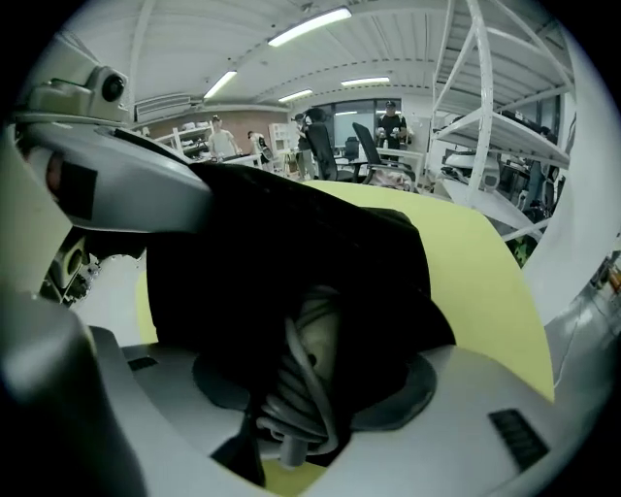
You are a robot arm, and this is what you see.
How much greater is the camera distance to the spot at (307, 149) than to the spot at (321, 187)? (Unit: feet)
7.8
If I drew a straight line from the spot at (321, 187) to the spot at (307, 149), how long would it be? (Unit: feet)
10.2
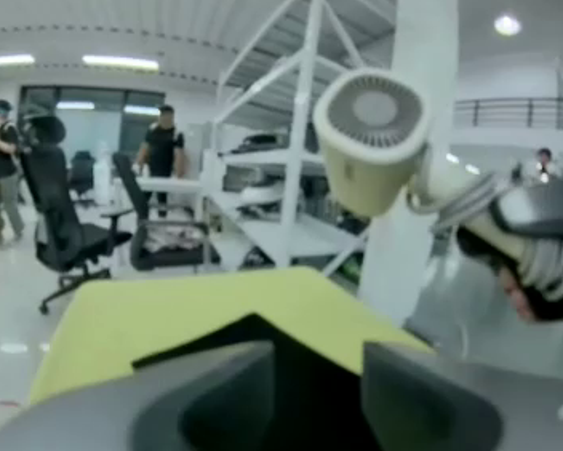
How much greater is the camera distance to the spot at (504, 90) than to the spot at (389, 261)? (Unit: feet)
10.6
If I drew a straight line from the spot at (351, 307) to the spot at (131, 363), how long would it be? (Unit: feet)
1.5
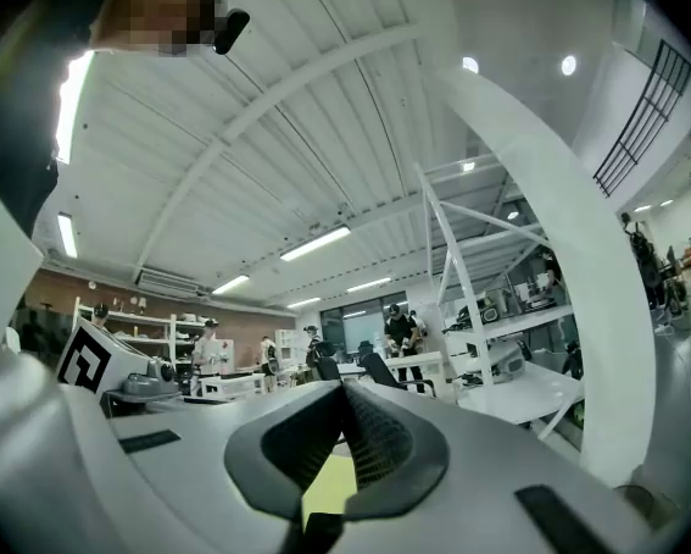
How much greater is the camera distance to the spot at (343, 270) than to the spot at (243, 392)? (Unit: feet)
8.3
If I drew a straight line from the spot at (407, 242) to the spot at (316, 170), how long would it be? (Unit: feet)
8.2
